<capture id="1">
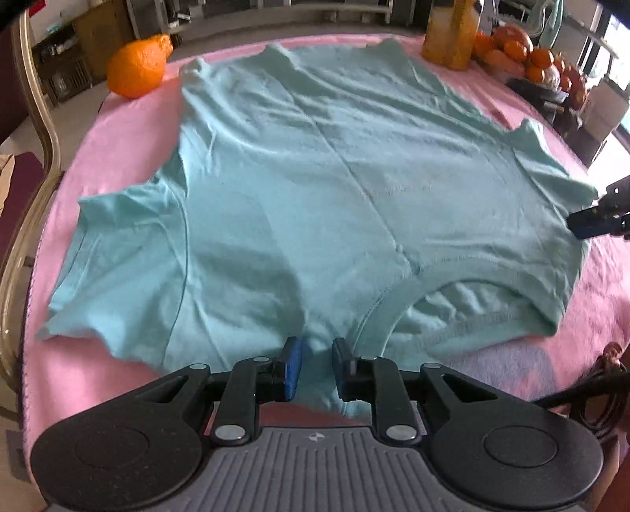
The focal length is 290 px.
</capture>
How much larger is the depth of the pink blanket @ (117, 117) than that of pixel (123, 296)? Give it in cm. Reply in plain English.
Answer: Subtracting the depth of pixel (123, 296) from that of the pink blanket @ (117, 117) gives 13.4 cm.
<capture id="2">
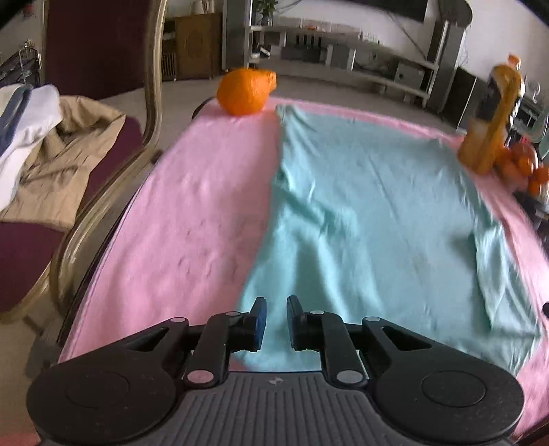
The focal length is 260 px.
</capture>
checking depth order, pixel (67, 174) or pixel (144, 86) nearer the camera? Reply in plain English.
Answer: Looking at pixel (67, 174) and pixel (144, 86), the camera sits closer to pixel (67, 174).
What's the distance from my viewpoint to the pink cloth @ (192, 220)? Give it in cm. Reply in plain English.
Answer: Along the camera's viewing axis, the pink cloth @ (192, 220) is 25.8 cm out.
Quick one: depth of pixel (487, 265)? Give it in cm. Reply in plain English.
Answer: Relative to the camera, pixel (487, 265) sits at a depth of 24.0 cm.
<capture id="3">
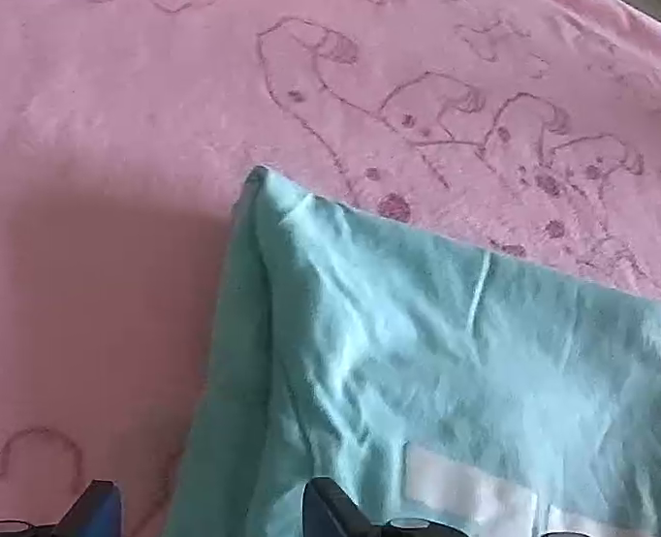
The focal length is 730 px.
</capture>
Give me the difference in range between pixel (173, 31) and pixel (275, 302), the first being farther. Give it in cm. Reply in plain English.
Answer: The distance from the camera to pixel (173, 31) exceeds that to pixel (275, 302) by 8.3 cm.
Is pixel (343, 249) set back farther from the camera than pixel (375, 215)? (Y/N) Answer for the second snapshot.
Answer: N
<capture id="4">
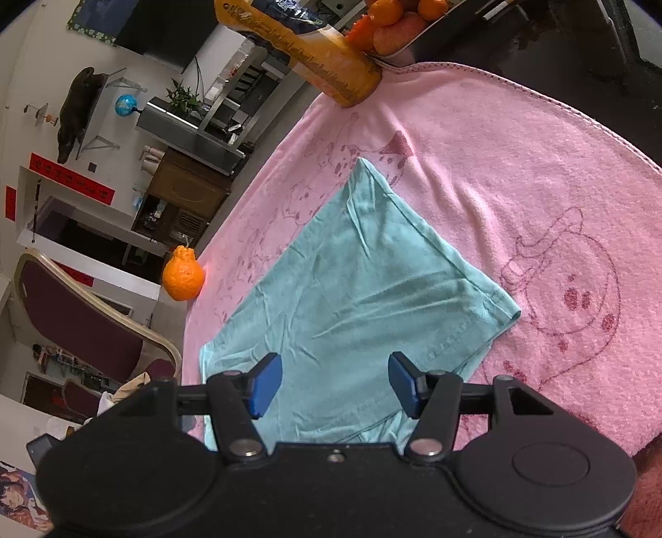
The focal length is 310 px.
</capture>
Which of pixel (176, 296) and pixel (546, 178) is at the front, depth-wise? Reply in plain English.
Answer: From the camera's viewpoint, the closer of pixel (176, 296) and pixel (546, 178) is pixel (546, 178).
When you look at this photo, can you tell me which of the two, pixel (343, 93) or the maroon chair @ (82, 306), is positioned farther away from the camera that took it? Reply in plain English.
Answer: Of pixel (343, 93) and the maroon chair @ (82, 306), the one with the larger depth is the maroon chair @ (82, 306).
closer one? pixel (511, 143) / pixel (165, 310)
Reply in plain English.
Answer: Comparing pixel (511, 143) with pixel (165, 310), the nearer to the camera is pixel (511, 143).
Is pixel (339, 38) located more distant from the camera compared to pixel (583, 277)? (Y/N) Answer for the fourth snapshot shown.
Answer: Y
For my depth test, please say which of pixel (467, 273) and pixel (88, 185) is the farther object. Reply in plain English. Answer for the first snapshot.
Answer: Measured from the camera, the farther of pixel (467, 273) and pixel (88, 185) is pixel (88, 185).
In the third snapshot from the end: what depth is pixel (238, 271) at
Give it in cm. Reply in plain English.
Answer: The camera depth at pixel (238, 271) is 22.3 cm.
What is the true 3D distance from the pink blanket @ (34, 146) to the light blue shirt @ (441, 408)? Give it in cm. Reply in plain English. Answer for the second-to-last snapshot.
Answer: From the pink blanket @ (34, 146) to the light blue shirt @ (441, 408) it is 15.7 cm.
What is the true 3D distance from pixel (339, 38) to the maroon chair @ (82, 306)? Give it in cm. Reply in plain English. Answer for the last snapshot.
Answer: In the real scene, pixel (339, 38) and the maroon chair @ (82, 306) are separated by 74.2 cm, point to point.
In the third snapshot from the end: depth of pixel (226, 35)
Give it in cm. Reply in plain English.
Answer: The distance from the camera to pixel (226, 35) is 159.9 cm.
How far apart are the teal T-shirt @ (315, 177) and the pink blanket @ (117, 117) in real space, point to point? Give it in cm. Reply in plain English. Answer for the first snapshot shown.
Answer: As the crow flies, the teal T-shirt @ (315, 177) to the pink blanket @ (117, 117) is 32.6 cm.
